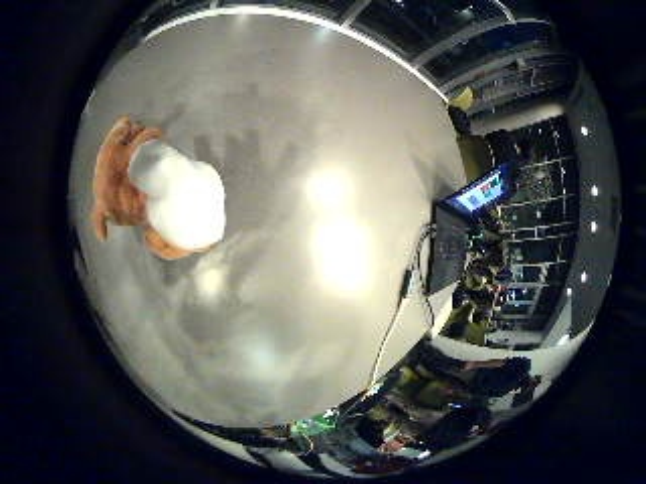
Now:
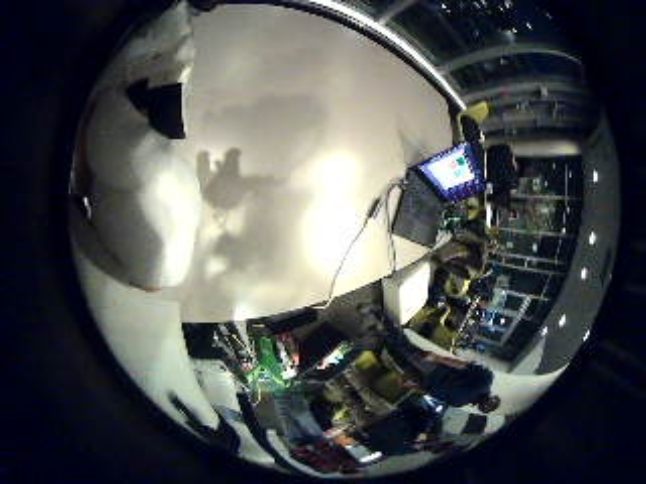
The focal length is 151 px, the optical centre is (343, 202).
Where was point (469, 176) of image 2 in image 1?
[498, 193]
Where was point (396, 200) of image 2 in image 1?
[427, 252]
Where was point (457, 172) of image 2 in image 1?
[487, 193]
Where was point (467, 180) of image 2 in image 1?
[495, 197]
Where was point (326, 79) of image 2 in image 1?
[296, 103]
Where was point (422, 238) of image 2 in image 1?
[455, 276]
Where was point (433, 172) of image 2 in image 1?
[461, 201]
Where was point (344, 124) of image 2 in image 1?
[343, 177]
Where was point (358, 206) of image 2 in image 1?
[387, 291]
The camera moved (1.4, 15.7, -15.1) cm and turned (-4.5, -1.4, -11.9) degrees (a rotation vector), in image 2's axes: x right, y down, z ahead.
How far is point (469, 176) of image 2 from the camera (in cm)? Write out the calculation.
Match in image 1: (498, 193)
Lens distortion: too large to triangulate
Depth by eye ≈ 49.6 cm
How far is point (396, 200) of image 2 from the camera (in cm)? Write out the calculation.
Match in image 1: (427, 252)
Lens distortion: too large to triangulate
Depth by eye ≈ 51.3 cm
